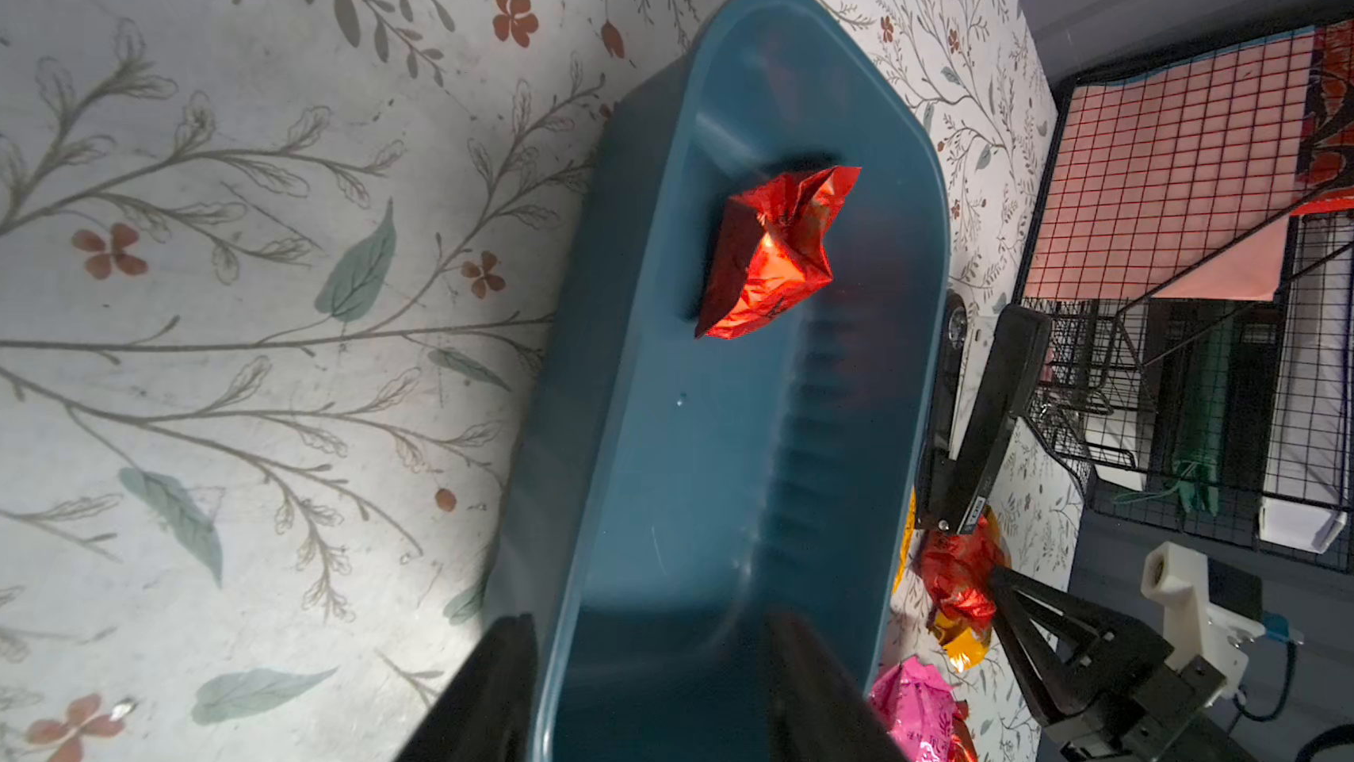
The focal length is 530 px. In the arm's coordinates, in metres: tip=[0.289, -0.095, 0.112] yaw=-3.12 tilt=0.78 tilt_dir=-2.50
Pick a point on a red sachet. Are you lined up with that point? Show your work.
Red sachet: at (771, 269)
Spot straight below the gripper: (448, 496)
Error right in the image ≈ 0.111 m
Error up in the image ≈ 0.071 m
Image right, in the arm's axes = (cos(yaw), sin(yaw)) = (cos(-3.12), sin(-3.12)) = (-1.000, -0.022)
Image up, in the arm's axes = (-sin(yaw), cos(yaw)) = (0.022, -1.000)
Move = error right · image right + error up · image up = 0.111 · (-1.000, -0.022) + 0.071 · (0.022, -1.000) = (-0.109, -0.073) m
Target = tip + move = (0.289, -0.095) + (-0.109, -0.073) = (0.180, -0.168) m
Distance to move = √((-0.109)² + (-0.073)²) = 0.131 m
Lined up (within 0.02 m)? 0.131 ≥ 0.02, so no
